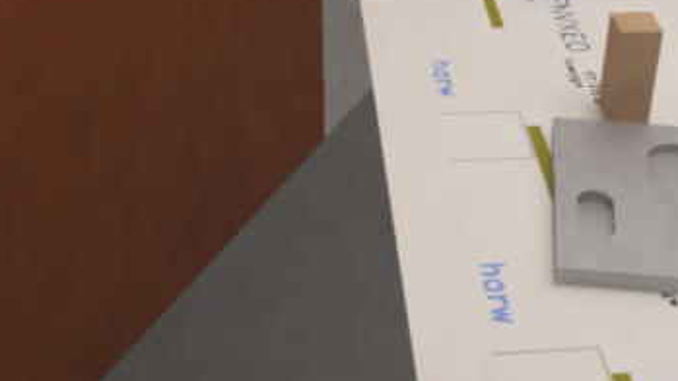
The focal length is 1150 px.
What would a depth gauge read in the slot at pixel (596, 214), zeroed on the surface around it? ~0.9 cm
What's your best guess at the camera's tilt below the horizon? ~37 degrees
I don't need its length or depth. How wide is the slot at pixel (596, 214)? ~2.5 cm
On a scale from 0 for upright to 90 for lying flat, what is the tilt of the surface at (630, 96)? ~0 degrees
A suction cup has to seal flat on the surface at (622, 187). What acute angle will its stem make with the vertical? ~0 degrees
